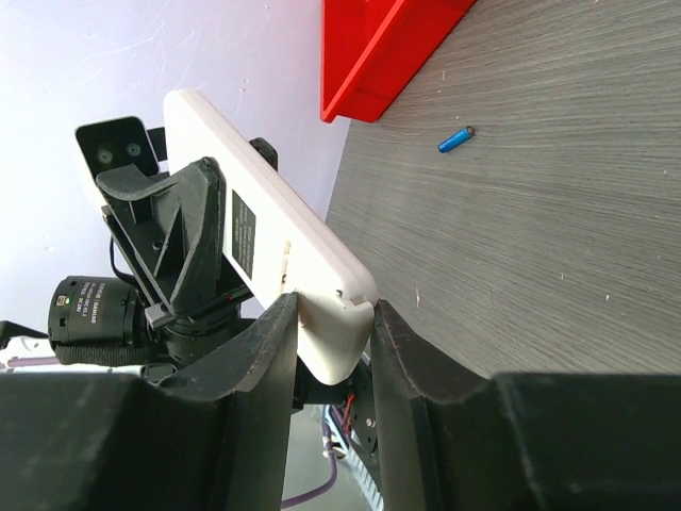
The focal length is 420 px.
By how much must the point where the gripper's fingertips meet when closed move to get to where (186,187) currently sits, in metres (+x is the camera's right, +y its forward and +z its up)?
(-0.060, 0.019, 0.045)

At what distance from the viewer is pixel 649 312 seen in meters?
0.23

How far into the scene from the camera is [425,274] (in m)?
0.42

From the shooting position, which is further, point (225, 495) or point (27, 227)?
point (27, 227)

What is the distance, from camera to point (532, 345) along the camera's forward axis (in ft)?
0.96

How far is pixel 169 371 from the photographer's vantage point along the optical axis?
1.093 ft

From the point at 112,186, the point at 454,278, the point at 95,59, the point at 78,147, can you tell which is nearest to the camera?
the point at 112,186

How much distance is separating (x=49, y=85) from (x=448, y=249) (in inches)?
23.54

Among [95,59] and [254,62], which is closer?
[95,59]

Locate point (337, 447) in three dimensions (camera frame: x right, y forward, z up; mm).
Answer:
(-6, 530, -246)

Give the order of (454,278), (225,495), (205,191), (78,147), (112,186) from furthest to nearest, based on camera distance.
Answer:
(454,278) → (78,147) → (112,186) → (205,191) → (225,495)

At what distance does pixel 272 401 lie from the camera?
8.6 cm

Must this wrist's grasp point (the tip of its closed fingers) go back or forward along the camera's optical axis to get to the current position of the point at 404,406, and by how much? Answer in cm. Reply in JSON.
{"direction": "back", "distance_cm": 8.4}

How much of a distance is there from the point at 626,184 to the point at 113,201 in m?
0.30

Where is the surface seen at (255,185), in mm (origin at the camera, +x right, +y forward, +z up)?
(-29, 141, 23)

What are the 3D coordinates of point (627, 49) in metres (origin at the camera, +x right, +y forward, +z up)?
(0.183, 0.265, 0.132)

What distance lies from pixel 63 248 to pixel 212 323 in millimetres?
522

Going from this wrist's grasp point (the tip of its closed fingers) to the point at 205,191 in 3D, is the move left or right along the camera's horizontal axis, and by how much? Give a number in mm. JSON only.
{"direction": "left", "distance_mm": 48}

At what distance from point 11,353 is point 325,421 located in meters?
0.37

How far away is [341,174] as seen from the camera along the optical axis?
0.68m

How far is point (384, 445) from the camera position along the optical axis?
9.2 cm

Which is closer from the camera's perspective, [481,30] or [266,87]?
[481,30]

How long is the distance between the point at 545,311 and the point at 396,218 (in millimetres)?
235

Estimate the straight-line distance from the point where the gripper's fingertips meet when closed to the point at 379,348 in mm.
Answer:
46

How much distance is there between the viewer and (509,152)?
0.35m

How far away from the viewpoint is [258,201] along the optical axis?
142 millimetres
